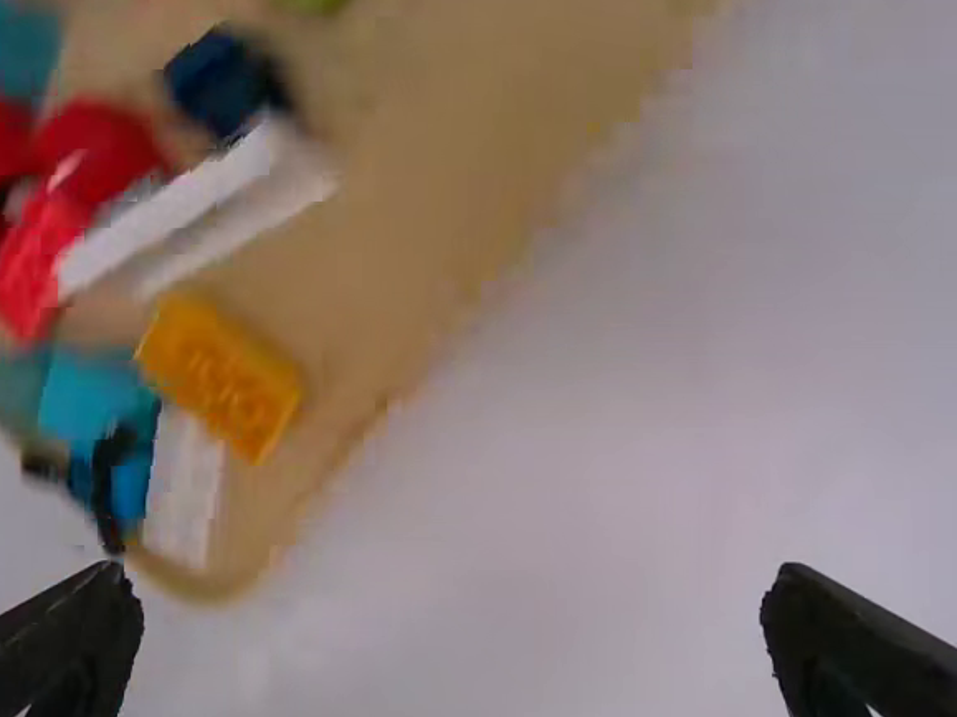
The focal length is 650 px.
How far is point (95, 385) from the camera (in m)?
0.259
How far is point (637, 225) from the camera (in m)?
0.214
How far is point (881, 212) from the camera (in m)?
0.195
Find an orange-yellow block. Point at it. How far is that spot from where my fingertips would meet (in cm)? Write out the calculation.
Where the fingertips would meet: at (445, 600), depth ≈ 9.5 cm
Orange-yellow block: at (220, 374), depth ≈ 24.7 cm
Forward = object depth − fingertip depth = 24.7 − 9.5 = 15.2 cm
Right of the fingertips ≈ -8.6 cm
Down from the fingertips ≈ -3.1 cm
Total distance = √(forward² + right² + down²) = √(15.2² + (-8.6)² + (-3.1)²) = 17.7 cm
